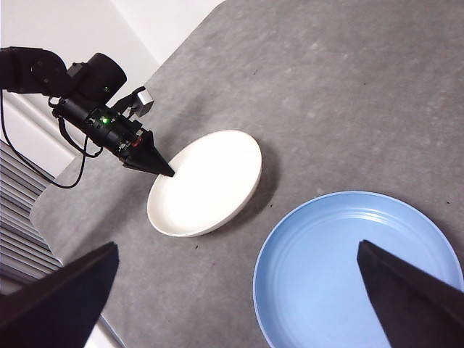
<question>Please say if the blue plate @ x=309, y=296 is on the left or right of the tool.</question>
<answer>right</answer>
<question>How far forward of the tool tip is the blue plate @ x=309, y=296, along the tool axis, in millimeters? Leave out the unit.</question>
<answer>174</answer>
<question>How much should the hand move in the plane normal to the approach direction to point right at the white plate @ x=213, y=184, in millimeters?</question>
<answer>37 to the left, then 125 down</answer>
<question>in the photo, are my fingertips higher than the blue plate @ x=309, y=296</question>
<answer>yes</answer>
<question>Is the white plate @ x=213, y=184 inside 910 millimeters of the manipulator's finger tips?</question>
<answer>yes</answer>
